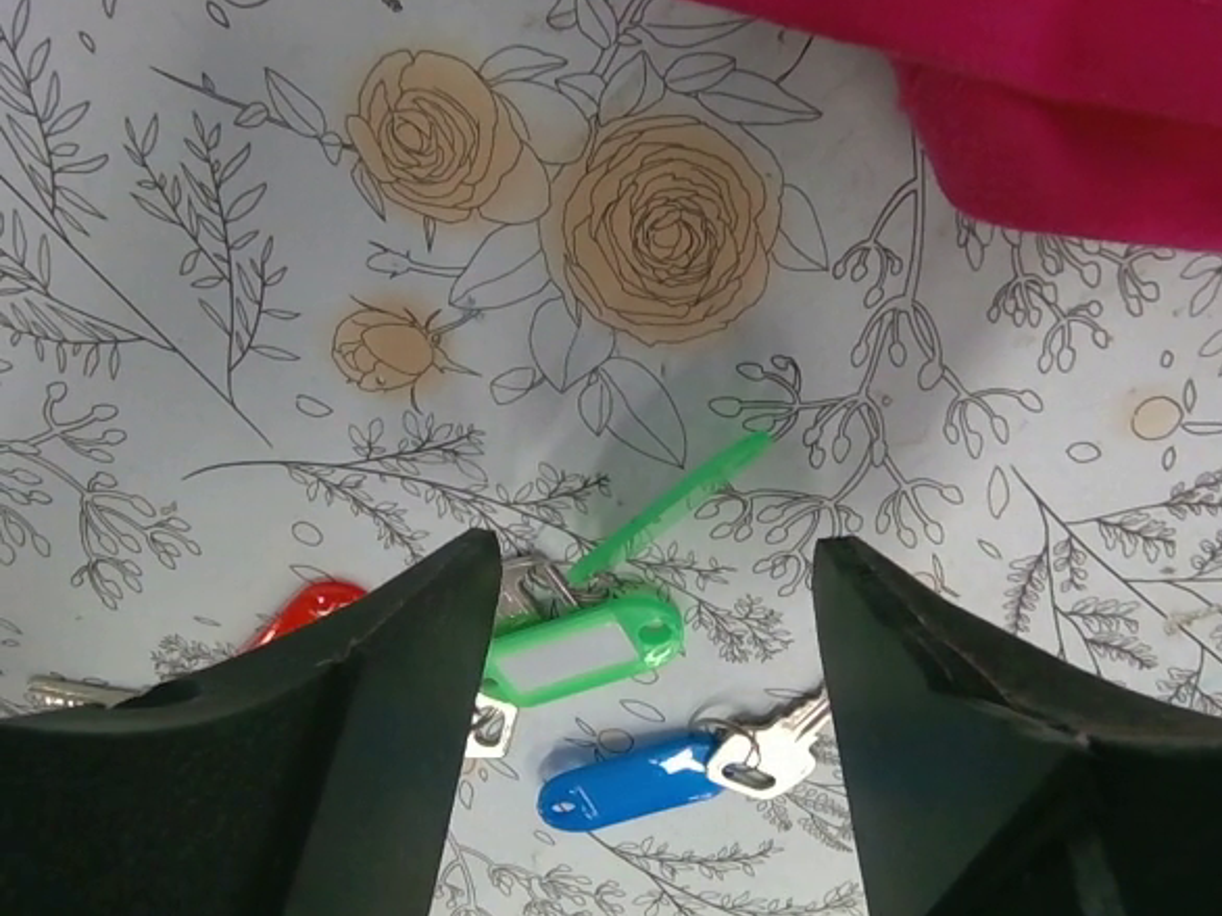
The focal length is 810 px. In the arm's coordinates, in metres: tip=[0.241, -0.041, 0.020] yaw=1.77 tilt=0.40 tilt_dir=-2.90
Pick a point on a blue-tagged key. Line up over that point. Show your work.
Blue-tagged key: at (655, 779)
Spot straight below the gripper: (654, 508)
Gap right in the picture ~ 0.000 m
Gap up in the picture ~ -0.074 m
Picture right, in the arm's axes = (cos(yaw), sin(yaw)) = (cos(1.77), sin(1.77)) = (-0.198, 0.980)
Picture up, in the arm's axes = (-sin(yaw), cos(yaw)) = (-0.980, -0.198)
Move = gap right * picture right + gap up * picture up = 0.000 * (-0.198, 0.980) + (-0.074) * (-0.980, -0.198) = (0.073, 0.015) m
New position = tip + move = (0.241, -0.041) + (0.073, 0.015) = (0.314, -0.026) m
Length of the move = sqrt(0.073**2 + 0.015**2) = 0.075 m
Lined up already (within 0.02 m)? 0.075 >= 0.02, so no
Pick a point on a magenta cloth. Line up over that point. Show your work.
Magenta cloth: at (1129, 90)
Spot straight below the gripper: (654, 508)
Gap right in the picture ~ 0.058 m
Gap up in the picture ~ 0.079 m
Picture right, in the arm's axes = (cos(yaw), sin(yaw)) = (cos(1.77), sin(1.77)) = (-0.198, 0.980)
Picture up, in the arm's axes = (-sin(yaw), cos(yaw)) = (-0.980, -0.198)
Move = gap right * picture right + gap up * picture up = 0.058 * (-0.198, 0.980) + 0.079 * (-0.980, -0.198) = (-0.089, 0.041) m
New position = tip + move = (0.241, -0.041) + (-0.089, 0.041) = (0.152, 0.000) m
Length of the move = sqrt((-0.089)**2 + 0.041**2) = 0.098 m
Lined up already (within 0.02 m)? 0.098 >= 0.02, so no
